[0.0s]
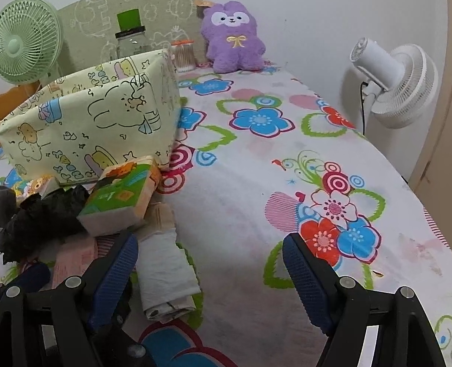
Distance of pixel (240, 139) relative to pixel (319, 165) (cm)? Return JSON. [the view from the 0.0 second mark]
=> {"answer_cm": 9.1}
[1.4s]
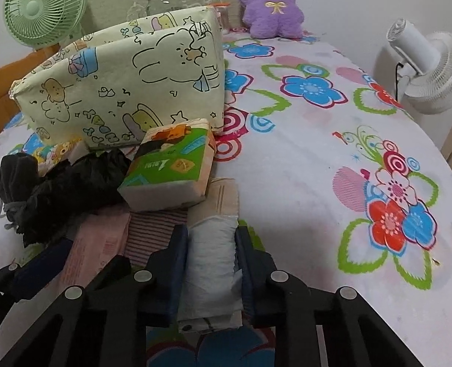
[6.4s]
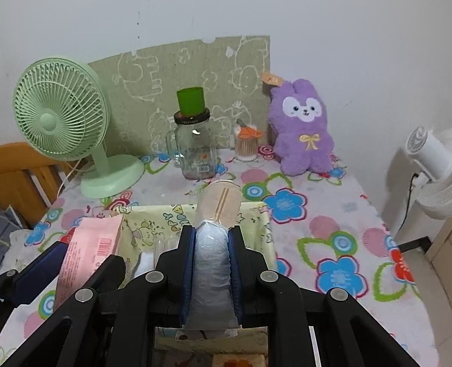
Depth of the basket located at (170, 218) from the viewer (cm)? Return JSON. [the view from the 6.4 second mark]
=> {"answer_cm": 27.2}
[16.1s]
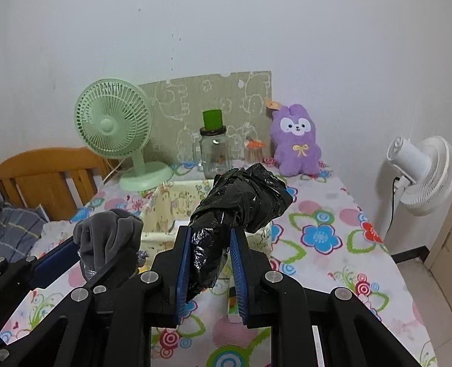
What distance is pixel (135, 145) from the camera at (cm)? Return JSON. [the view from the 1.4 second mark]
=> {"answer_cm": 19.5}
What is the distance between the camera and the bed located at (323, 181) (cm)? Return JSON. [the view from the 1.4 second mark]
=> {"answer_cm": 15.2}
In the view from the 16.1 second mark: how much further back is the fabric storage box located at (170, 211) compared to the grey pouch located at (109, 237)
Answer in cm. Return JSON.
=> {"answer_cm": 30.9}
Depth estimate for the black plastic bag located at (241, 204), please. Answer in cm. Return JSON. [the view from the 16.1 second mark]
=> {"answer_cm": 12.5}
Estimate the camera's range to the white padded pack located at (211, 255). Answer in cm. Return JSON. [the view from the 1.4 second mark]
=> {"answer_cm": 9.9}
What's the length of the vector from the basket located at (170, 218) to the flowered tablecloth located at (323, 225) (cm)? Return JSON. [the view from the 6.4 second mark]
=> {"answer_cm": 24.1}
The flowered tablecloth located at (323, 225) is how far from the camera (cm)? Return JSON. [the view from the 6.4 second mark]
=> {"answer_cm": 34.7}
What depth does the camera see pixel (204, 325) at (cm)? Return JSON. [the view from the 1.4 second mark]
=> {"answer_cm": 8.2}
